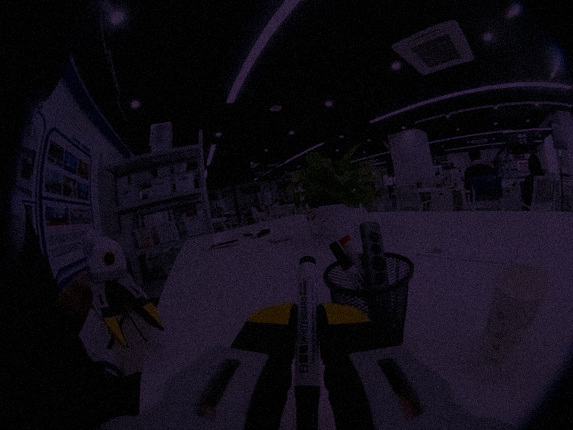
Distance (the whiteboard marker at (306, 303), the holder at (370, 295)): 0.06 m
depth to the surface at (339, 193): 0.63 m
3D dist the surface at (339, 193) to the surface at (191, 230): 2.19 m
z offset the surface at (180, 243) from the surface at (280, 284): 1.57 m
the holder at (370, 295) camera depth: 0.14 m
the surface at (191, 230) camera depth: 2.15 m
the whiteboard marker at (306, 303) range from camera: 0.12 m
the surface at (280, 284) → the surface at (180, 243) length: 2.14 m
